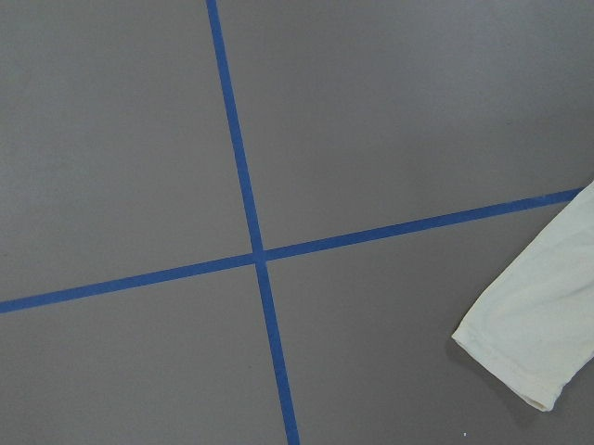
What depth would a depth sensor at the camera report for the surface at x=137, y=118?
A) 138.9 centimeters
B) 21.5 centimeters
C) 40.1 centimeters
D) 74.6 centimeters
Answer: C)
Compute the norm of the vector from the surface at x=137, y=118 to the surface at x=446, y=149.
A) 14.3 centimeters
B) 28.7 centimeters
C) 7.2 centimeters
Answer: B)
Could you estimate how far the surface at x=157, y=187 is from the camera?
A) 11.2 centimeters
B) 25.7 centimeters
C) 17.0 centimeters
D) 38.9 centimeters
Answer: D)
